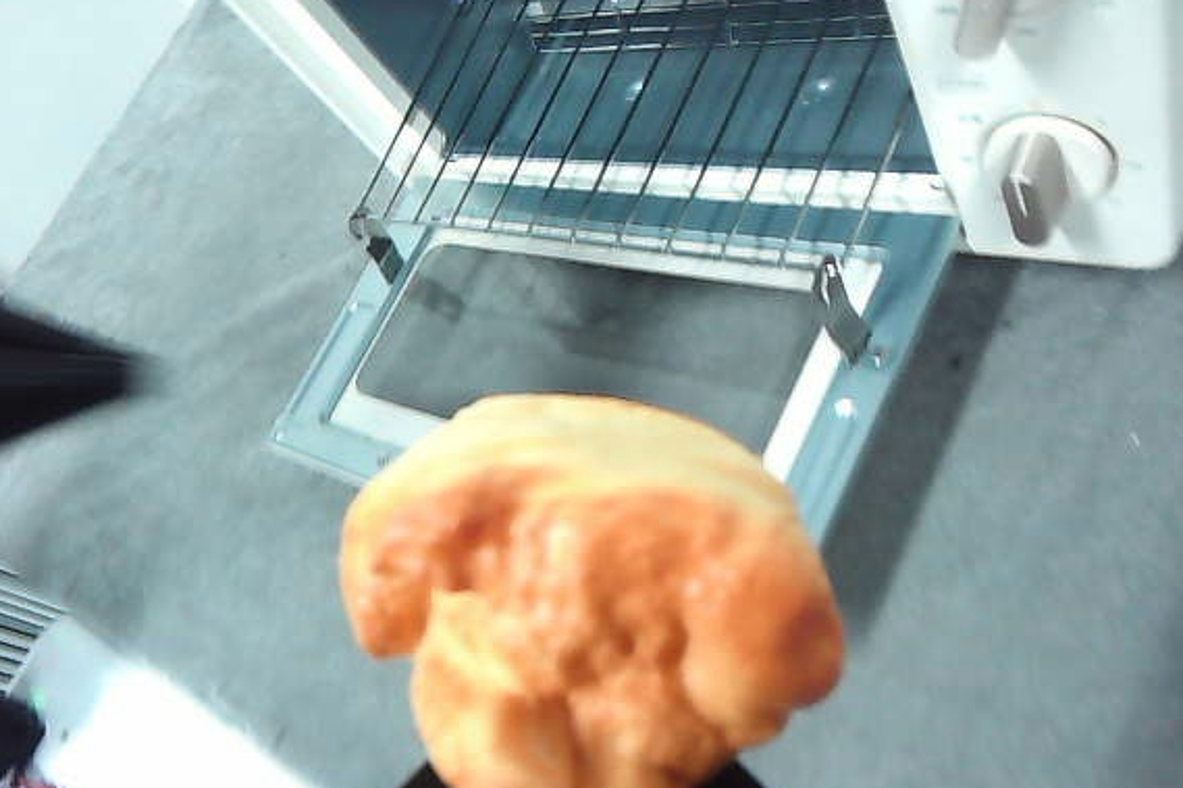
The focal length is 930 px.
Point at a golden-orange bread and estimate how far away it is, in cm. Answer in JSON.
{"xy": [591, 614], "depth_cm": 7.8}
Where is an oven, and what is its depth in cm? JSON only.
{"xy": [1080, 134], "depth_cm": 25.9}
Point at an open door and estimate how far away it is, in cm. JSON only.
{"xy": [601, 342], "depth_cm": 44.4}
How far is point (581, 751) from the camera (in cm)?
8.0
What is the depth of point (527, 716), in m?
0.08
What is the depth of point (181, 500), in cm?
55.4
